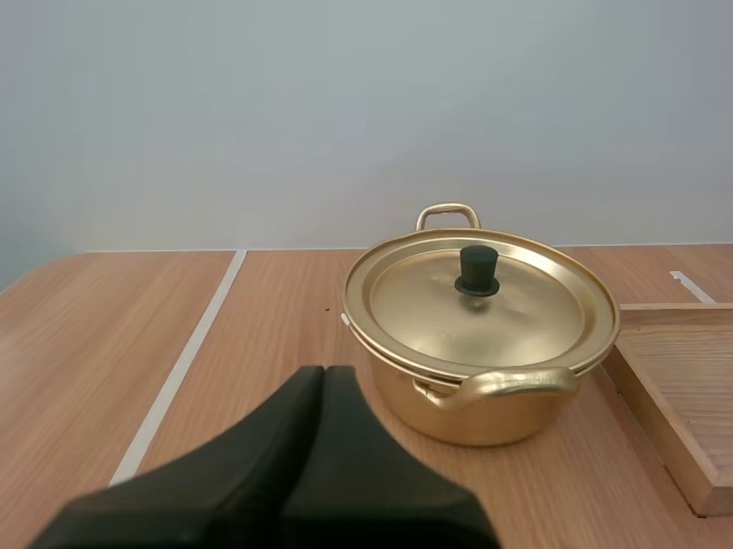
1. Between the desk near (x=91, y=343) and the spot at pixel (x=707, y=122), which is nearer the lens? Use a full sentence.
Between the spot at pixel (x=707, y=122) and the desk near (x=91, y=343), the lens is nearest to the desk near (x=91, y=343).
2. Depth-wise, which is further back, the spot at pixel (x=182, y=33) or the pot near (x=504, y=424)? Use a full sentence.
In this photo, of the spot at pixel (x=182, y=33) and the pot near (x=504, y=424), the more distant one is the spot at pixel (x=182, y=33).
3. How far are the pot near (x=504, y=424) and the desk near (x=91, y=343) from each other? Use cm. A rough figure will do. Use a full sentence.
Taking depth into account, the pot near (x=504, y=424) and the desk near (x=91, y=343) are 33 cm apart.
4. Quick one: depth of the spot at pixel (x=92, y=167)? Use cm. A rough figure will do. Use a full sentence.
The distance between the lens and the spot at pixel (x=92, y=167) is 45 cm.
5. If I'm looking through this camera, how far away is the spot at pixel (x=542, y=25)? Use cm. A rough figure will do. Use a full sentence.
The estimated depth of the spot at pixel (x=542, y=25) from the camera is 38 cm.
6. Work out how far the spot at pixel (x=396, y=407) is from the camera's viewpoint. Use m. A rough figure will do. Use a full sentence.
The spot at pixel (x=396, y=407) is at a depth of 0.27 m.
